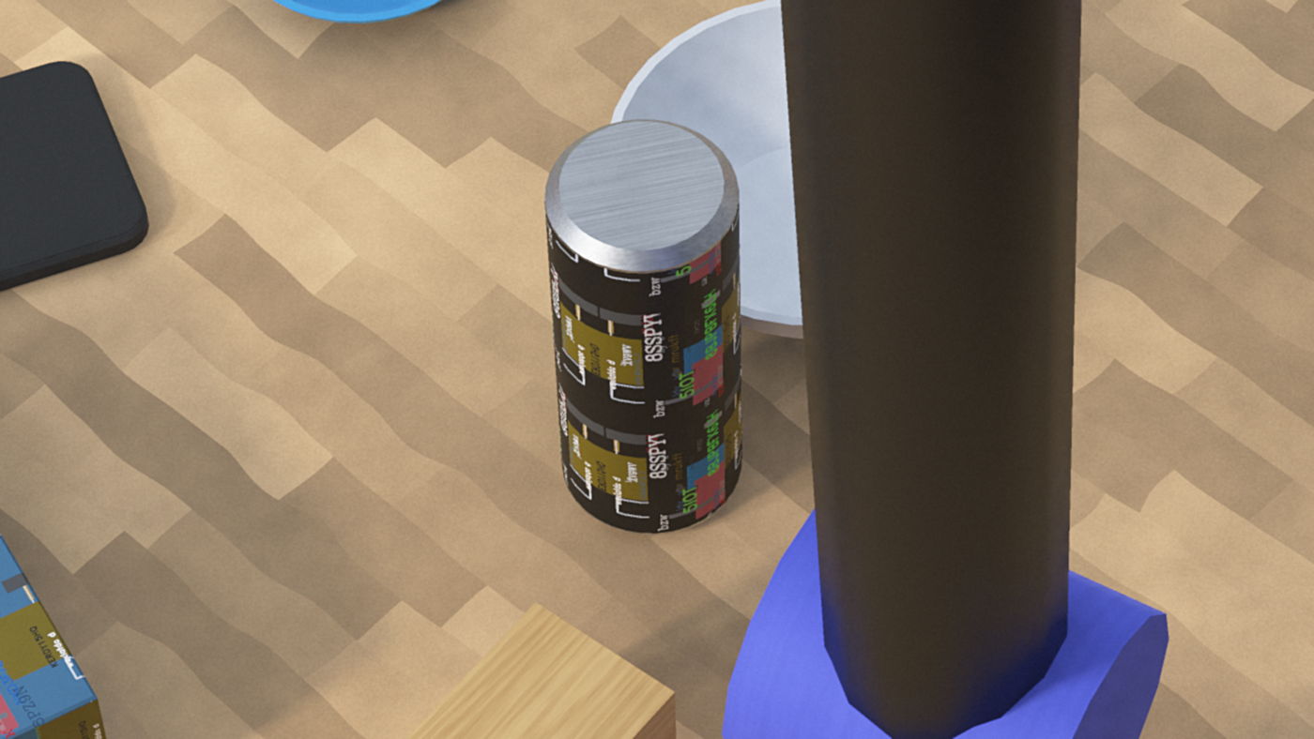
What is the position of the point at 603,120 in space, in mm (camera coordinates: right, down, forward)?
(-17, -78, 1464)

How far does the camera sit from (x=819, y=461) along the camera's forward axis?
3.420 ft

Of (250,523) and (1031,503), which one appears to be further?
(250,523)

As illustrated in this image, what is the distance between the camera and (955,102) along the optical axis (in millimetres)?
895

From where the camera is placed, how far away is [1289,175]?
1445mm

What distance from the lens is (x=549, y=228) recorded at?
1.279 metres

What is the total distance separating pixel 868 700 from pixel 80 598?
0.331 metres

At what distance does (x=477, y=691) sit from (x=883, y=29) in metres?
0.441

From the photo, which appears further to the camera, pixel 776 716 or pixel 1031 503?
pixel 776 716

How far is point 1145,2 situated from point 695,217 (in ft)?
0.893

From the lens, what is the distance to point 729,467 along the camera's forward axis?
1361mm

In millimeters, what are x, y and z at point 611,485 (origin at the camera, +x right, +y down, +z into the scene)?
(-13, 33, 1350)

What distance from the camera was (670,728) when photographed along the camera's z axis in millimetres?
1291

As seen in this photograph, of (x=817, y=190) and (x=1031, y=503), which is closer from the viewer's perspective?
(x=817, y=190)

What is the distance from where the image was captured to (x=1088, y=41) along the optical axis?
1479 millimetres

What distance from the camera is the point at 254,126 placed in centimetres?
146.6
